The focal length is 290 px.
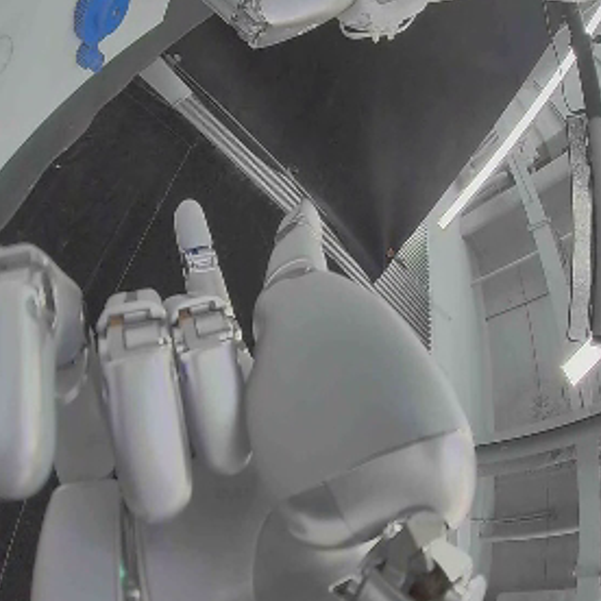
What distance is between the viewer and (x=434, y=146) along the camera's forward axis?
962mm

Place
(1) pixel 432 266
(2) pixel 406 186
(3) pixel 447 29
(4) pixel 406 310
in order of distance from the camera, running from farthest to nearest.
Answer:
(1) pixel 432 266, (4) pixel 406 310, (2) pixel 406 186, (3) pixel 447 29

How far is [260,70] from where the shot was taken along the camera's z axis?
2.572 ft

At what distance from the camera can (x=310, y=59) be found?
772 mm

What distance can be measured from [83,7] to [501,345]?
2972 millimetres

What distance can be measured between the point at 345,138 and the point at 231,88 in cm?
40.1

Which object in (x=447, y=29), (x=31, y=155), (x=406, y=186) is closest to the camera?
(x=31, y=155)

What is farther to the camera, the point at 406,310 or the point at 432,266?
the point at 432,266

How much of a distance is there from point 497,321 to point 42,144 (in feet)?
9.988

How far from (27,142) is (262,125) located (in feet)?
2.665

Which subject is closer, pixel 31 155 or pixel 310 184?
pixel 31 155

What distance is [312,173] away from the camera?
0.996m

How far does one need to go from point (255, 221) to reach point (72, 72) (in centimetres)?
77.1

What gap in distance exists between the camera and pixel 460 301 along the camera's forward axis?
7.088ft

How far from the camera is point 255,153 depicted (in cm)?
94.4

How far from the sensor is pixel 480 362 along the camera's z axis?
2.170m

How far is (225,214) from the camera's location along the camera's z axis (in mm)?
877

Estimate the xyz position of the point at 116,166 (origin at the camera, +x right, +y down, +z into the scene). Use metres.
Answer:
(-0.525, -0.296, 0.694)

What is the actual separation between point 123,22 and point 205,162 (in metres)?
0.692

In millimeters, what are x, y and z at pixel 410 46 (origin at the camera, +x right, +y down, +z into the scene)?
(364, -636, 754)

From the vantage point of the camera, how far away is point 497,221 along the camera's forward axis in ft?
8.313

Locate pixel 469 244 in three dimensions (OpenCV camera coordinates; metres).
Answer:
(1.789, -0.430, 2.792)

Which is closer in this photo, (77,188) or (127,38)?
(127,38)
